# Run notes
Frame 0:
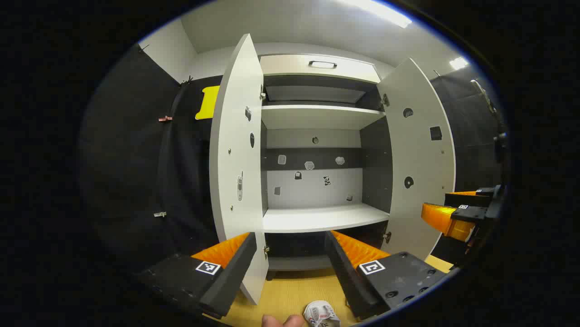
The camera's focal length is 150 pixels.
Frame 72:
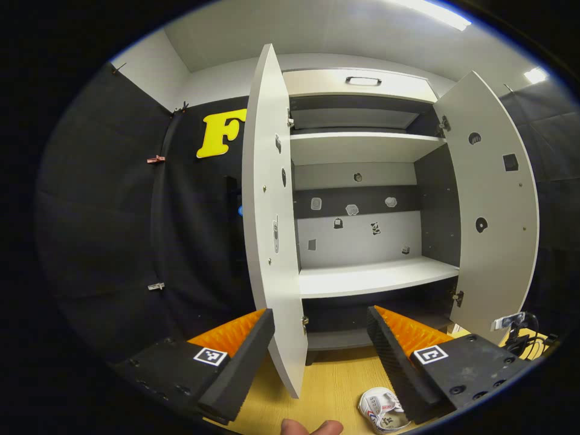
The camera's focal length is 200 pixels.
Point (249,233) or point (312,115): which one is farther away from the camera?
Point (312,115)
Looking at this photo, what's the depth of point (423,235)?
24.9 inches
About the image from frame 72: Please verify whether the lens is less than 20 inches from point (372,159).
No
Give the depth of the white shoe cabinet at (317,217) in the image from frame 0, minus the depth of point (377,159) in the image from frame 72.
-5.5 inches
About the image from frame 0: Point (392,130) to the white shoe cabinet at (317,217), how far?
18.5 inches
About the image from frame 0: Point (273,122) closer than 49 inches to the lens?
Yes
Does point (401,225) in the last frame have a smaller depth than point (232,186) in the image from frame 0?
No
